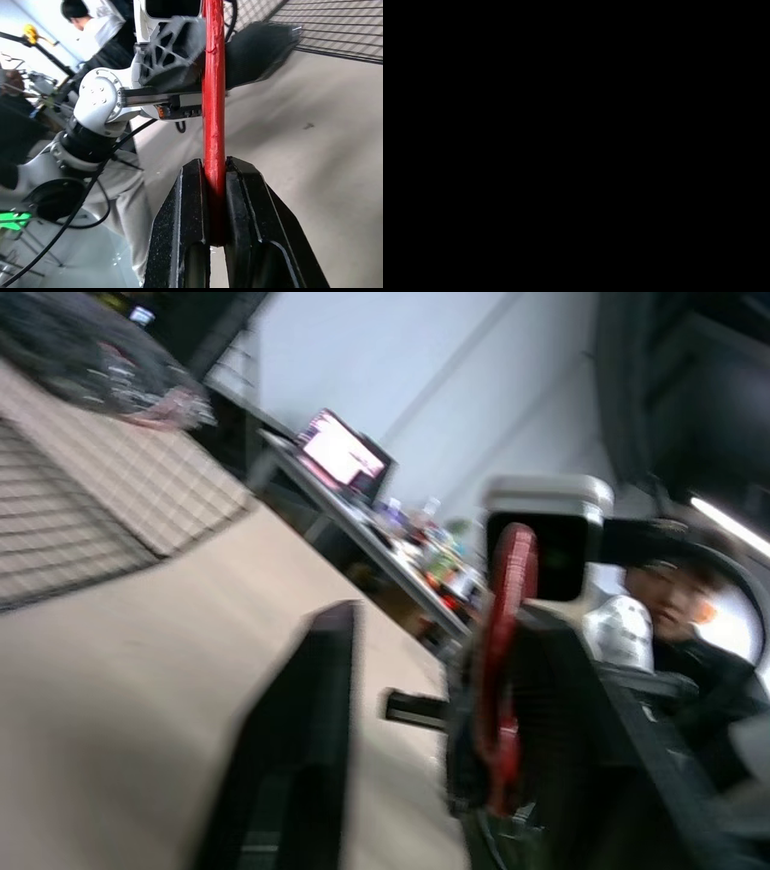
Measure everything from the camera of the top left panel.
(1) how far away is the red bottle opener at (215, 119) from the camera in this shot
A: 7.7 centimetres
B: 3.9 centimetres
Solution: A
(2) between the point at (350, 221) and the point at (228, 160) which is further from camera
A: the point at (228, 160)
B: the point at (350, 221)
Solution: B
(3) Find the distance between the point at (228, 160) and the red bottle opener at (215, 119). Give it in cm.
Solution: 2.0 centimetres
(4) How far is the point at (252, 79) from the point at (301, 121)?
A: 27.7 centimetres
B: 10.2 centimetres
C: 45.6 centimetres
D: 16.8 centimetres
Solution: D
(5) Calculate the distance from the point at (219, 226) to the point at (96, 138).
A: 22.2 centimetres
B: 43.4 centimetres
Solution: A
(6) How far does the point at (301, 121) lie from the point of view of this shot?
A: 44.4 centimetres
B: 23.9 centimetres
Solution: B
(7) Which one is deeper in the image, the point at (96, 138) or the point at (219, 226)?
A: the point at (96, 138)
B: the point at (219, 226)
Solution: A
(8) If I'm looking through this camera, how far away is the point at (201, 39)?
A: 12.7 centimetres
B: 8.8 centimetres
Solution: B
